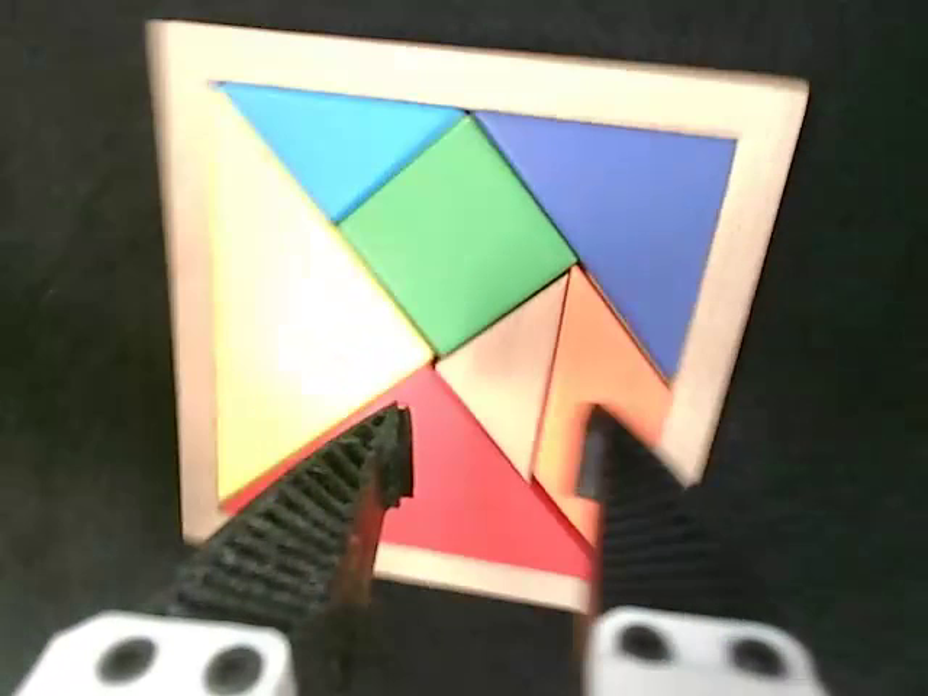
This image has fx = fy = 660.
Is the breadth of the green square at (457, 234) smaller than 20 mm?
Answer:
no
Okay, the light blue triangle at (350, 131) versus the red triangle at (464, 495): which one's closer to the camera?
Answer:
the light blue triangle
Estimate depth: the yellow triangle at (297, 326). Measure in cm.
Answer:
about 15.3 cm
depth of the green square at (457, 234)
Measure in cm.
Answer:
about 14.0 cm
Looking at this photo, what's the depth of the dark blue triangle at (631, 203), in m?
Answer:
about 0.134 m
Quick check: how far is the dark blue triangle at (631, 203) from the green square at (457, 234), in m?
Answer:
about 0.036 m
